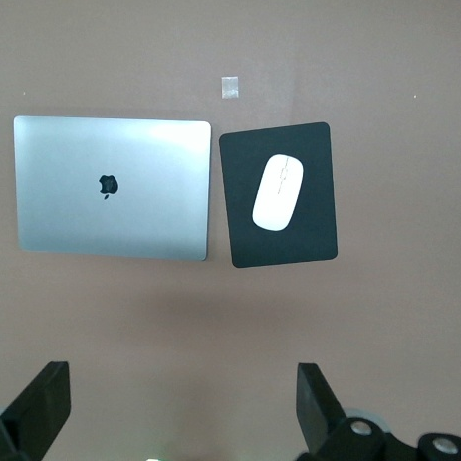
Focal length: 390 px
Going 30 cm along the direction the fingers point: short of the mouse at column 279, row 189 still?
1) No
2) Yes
2) Yes
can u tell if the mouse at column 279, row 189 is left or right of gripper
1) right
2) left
1) right
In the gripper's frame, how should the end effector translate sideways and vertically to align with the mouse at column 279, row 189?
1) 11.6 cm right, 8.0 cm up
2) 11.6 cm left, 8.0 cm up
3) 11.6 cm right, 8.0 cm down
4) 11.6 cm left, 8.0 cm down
1) 11.6 cm right, 8.0 cm up
